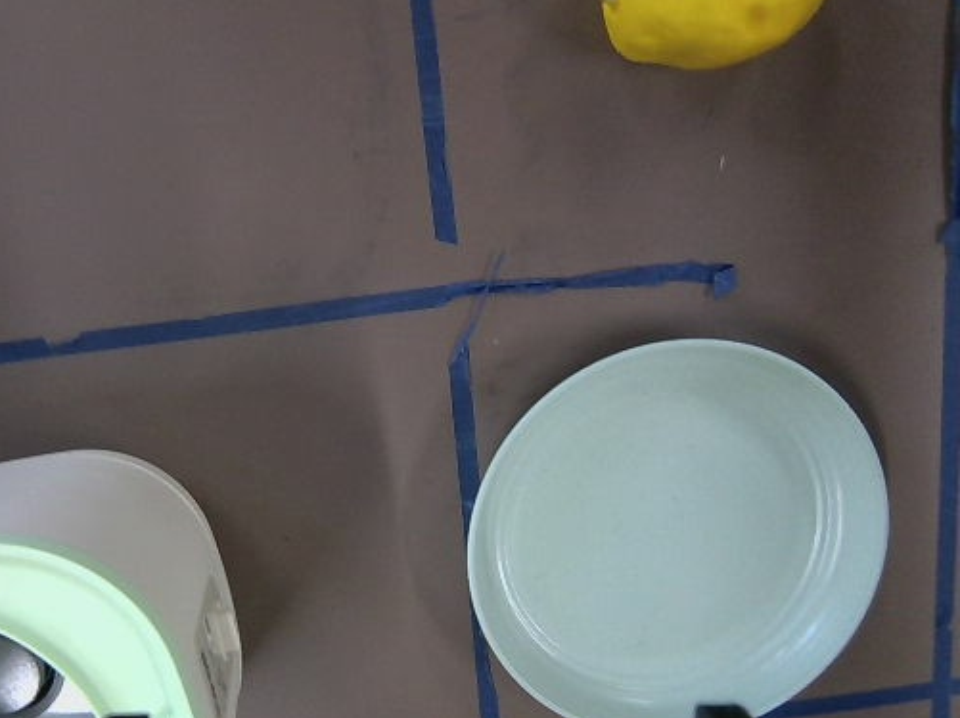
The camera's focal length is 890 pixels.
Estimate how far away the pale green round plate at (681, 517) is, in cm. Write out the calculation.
True size ~ 20.1 cm
Opposite edges: (474, 599), (882, 474)
Size in the image = sqrt((882 - 474)**2 + (599 - 474)**2) = 427 px
Distance from the camera = focal length * true size / size in the image = 890 * 20.1 / 427 = 41.9 cm
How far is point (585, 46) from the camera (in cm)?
39.1
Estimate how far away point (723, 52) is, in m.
0.36
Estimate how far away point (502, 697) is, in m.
0.46
